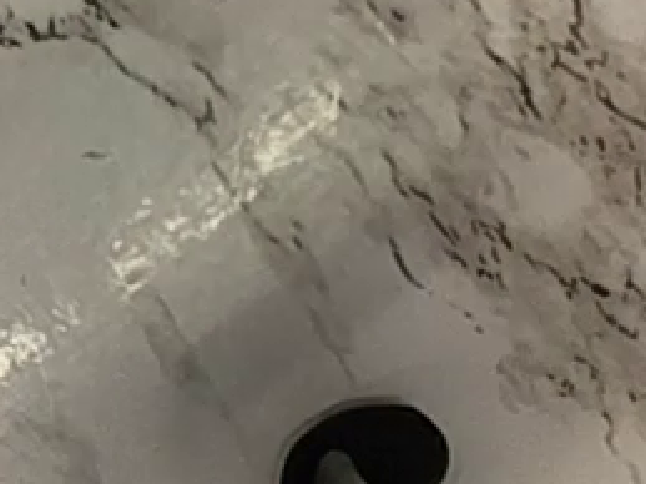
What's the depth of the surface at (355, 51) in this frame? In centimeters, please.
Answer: From the viewpoint of this photo, the surface at (355, 51) is 10.4 centimeters away.
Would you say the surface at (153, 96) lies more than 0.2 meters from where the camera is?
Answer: No
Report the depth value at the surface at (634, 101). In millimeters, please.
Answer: The range from the camera to the surface at (634, 101) is 102 millimeters.
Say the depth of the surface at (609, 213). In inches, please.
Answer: The z-distance from the camera to the surface at (609, 213) is 4.2 inches.
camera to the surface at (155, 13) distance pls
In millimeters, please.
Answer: Relative to the camera, the surface at (155, 13) sits at a depth of 105 millimeters.
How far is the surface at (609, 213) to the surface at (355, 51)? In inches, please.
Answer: The estimated distance from the surface at (355, 51) to the surface at (609, 213) is 1.5 inches.
